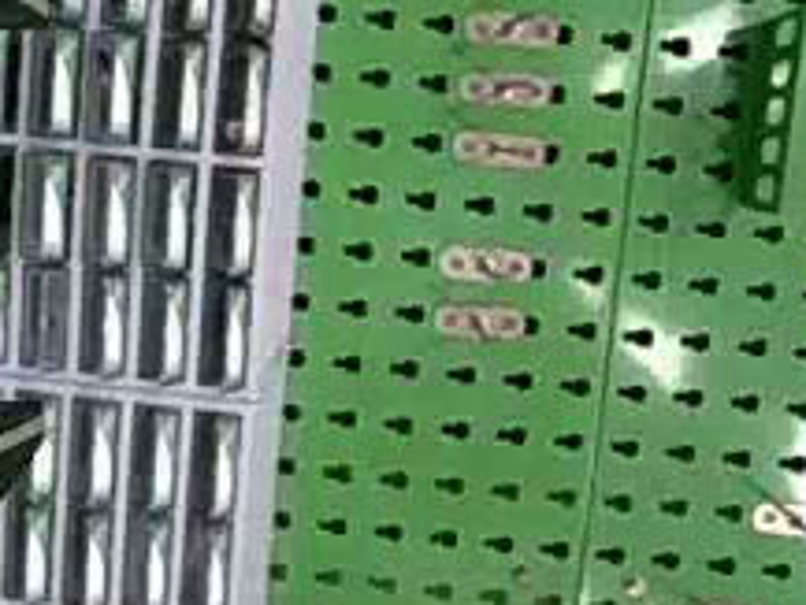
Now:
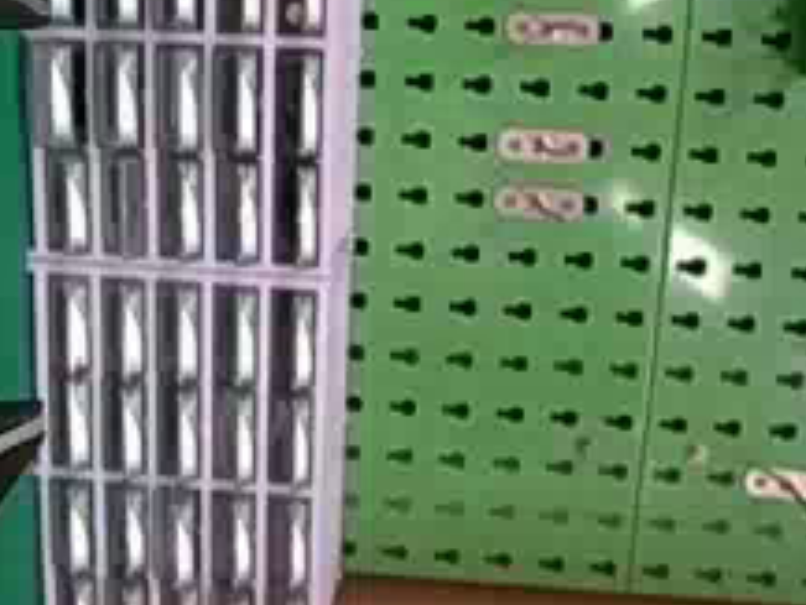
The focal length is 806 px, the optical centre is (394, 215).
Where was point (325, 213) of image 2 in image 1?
[254, 333]
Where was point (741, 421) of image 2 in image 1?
[678, 553]
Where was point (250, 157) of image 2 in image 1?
[179, 275]
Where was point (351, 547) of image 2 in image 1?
out of view
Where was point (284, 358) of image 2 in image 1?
[203, 482]
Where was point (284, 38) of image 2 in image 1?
[220, 157]
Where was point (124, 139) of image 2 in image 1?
[48, 250]
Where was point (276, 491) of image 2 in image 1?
out of view
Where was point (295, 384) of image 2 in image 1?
[213, 511]
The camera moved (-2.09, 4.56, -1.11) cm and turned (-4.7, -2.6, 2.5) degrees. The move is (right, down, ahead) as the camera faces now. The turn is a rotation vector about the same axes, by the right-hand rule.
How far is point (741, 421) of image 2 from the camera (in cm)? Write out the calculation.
Same point in image 1: (678, 553)
Lens distortion: small
Without the rotation = (678, 553) rotated by (4.7, 2.6, -2.5) degrees = (724, 470)
Shift in y = 470 - 421 = 49 px
Pixels from centre = 470 - 215 = 255 px
Depth = (focal length * move down - pixels from centre * move ahead) / shift = (806 * 4.56 - 255 * (-1.11)) / 49 = (3675.36 - (-283.05)) / 49 = 3958.41 / 49 = 80.8 cm
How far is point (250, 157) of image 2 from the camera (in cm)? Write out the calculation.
Same point in image 1: (179, 275)
Lens distortion: small
Without the rotation = (179, 275) rotated by (4.7, 2.6, -2.5) degrees = (220, 217)
Shift in y = 217 - 157 = 60 px
Pixels from centre = 217 - 215 = 2 px
Depth = (focal length * move down - pixels from centre * move ahead) / shift = (806 * 4.56 - 2 * (-1.11)) / 60 = (3675.36 - (-2.22)) / 60 = 3677.58 / 60 = 61.3 cm
